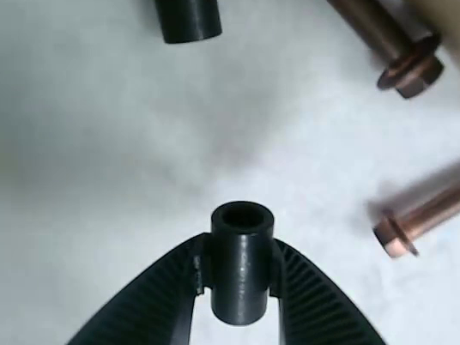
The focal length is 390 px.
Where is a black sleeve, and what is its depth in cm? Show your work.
Position in the image: (242, 262)
Endpoints: (238, 201), (238, 325)
Span in the image = 325 - 201 = 124 px
True span ≈ 4.0 cm
Distance from the camera = focal length * true span / span in the image = 390 * 4.0 / 124 = 12.6 cm
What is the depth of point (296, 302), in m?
0.098
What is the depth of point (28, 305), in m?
0.191
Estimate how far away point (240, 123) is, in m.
0.136
